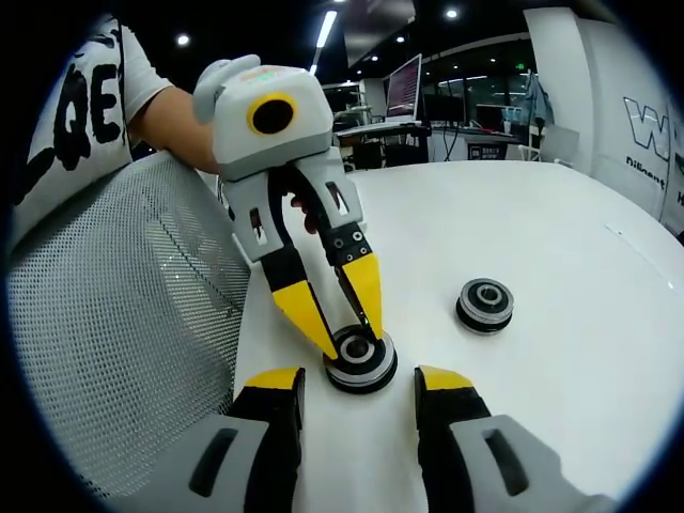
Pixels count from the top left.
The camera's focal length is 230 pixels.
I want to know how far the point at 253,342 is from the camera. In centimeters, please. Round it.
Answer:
The point at 253,342 has a depth from the camera of 16 centimeters.
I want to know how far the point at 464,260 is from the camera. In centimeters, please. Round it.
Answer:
The point at 464,260 has a depth from the camera of 20 centimeters.
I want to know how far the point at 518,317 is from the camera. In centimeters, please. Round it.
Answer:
The point at 518,317 has a depth from the camera of 13 centimeters.
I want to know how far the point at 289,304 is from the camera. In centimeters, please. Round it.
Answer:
The point at 289,304 has a depth from the camera of 12 centimeters.
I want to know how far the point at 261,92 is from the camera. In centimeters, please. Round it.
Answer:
The point at 261,92 has a depth from the camera of 8 centimeters.
